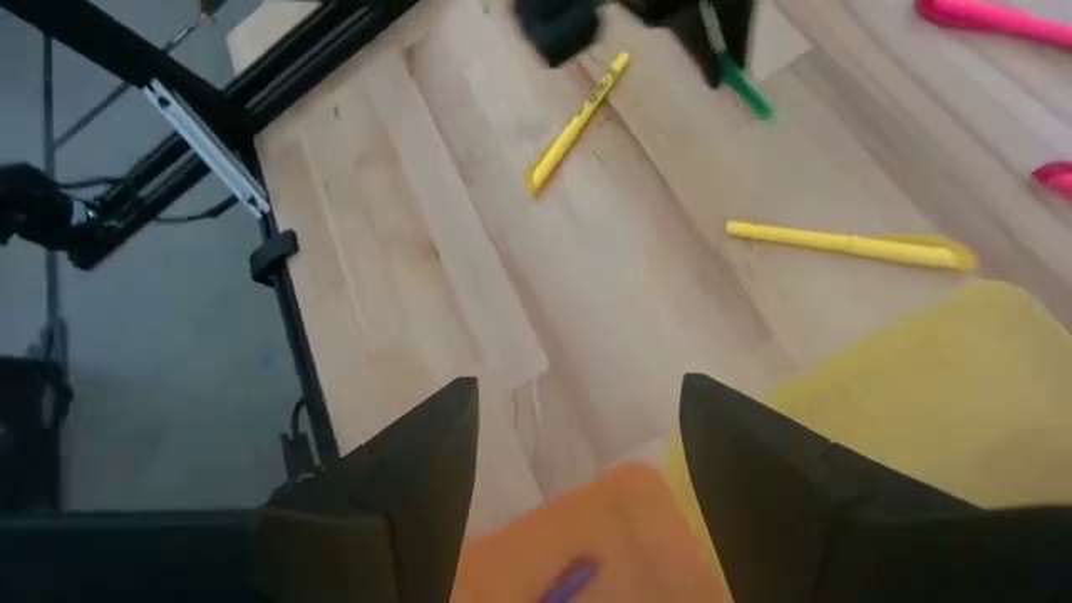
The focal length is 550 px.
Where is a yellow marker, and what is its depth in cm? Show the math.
Pixel: (556, 149)
Edges: (527, 189), (627, 52)
Apparent size = √((627 − 527)² + (189 − 52)²) = 170 px
Real size ≈ 13.5 cm
Depth = focal length × real size / apparent size = 550 × 13.5 / 170 = 43.7 cm
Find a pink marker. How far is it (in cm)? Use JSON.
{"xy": [999, 24], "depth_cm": 33.2}
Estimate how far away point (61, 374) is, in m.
2.011
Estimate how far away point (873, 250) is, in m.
0.325
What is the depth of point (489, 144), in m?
0.471
